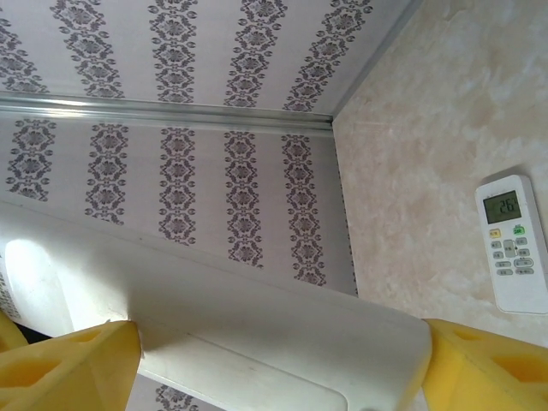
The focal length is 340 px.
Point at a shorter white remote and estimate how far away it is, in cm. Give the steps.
Pixel: (507, 207)
Opposite edges: (502, 179), (529, 312)
Span in the image = √((529 - 502)² + (312 - 179)²) = 136 px
True span ≈ 12.9 cm
Distance from the camera = focal length · true span / span in the image = 340 · 12.9 / 136 = 32.2 cm
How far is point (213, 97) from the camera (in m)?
0.70
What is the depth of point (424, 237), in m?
0.47
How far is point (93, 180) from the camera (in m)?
0.66
